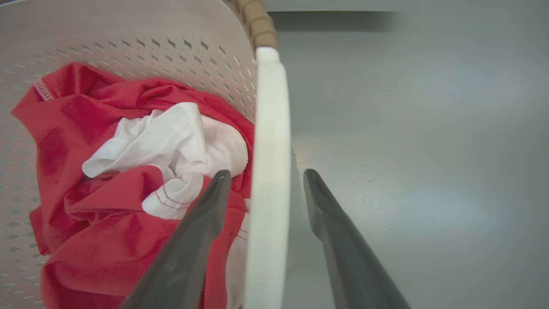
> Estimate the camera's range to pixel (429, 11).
Looking through the camera, pixel (429, 11) is about 249mm away.
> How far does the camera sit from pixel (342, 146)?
The distance from the camera to pixel (342, 146) is 235mm.
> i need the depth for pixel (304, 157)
Relative to the camera, pixel (304, 157) sits at a depth of 237mm.
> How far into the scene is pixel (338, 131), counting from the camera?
Pixel (338, 131) sits 239mm from the camera.
